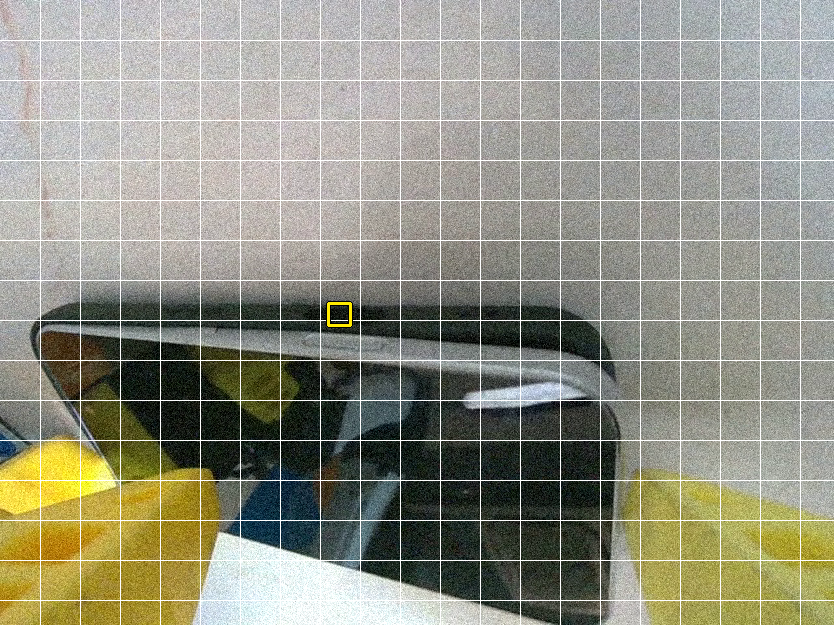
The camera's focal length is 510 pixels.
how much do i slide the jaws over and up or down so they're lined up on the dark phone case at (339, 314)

Left: 1.8cm; up: 2.3cm

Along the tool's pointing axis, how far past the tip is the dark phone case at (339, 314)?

About 2.8cm

